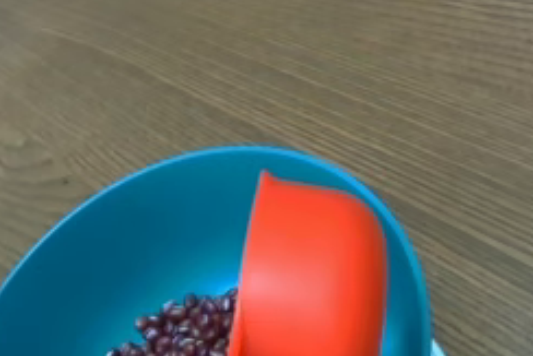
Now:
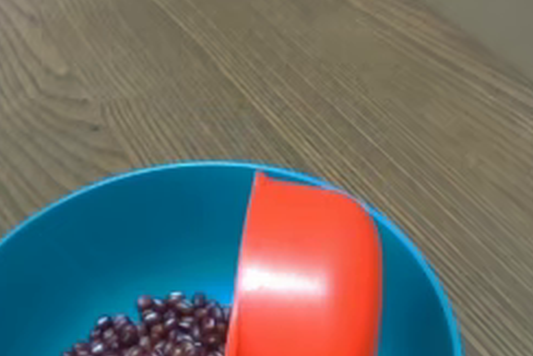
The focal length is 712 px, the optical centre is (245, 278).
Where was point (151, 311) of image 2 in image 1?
[151, 328]
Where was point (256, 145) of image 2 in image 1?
[212, 134]
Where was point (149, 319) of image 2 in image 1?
[151, 337]
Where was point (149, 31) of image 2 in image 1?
[84, 71]
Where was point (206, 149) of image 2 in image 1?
[168, 157]
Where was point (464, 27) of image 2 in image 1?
out of view
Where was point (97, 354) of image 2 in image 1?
out of view
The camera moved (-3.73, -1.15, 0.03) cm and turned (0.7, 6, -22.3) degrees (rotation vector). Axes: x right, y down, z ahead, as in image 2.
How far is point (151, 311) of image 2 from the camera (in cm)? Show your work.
In image 1: (151, 328)
Lens distortion: small
With the camera's turn undone = (151, 328) rotated by (-0.7, -6, 22.3) degrees = (62, 283)
Shift in x = 62 - 151 = -89 px
Pixels from centre = 62 - 245 = -183 px
Depth = (focal length × move right - pixels from centre × move ahead) / shift = (712 × (-3.73) - (-183) × 0.03) / (-89) = (-2655.76 - (-5.49)) / (-89) = -2650.27 / (-89) = 29.8 cm
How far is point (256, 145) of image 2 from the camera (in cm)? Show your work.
In image 1: (212, 134)
Lens distortion: small
With the camera's turn undone = (212, 134) rotated by (-0.7, -6, 22.3) degrees = (195, 126)
Shift in x = 195 - 256 = -61 px
Pixels from centre = 195 - 245 = -50 px
Depth = (focal length × move right - pixels from centre × move ahead) / shift = (712 × (-3.73) - (-50) × 0.03) / (-61) = (-2655.76 - (-1.5)) / (-61) = -2654.26 / (-61) = 43.5 cm
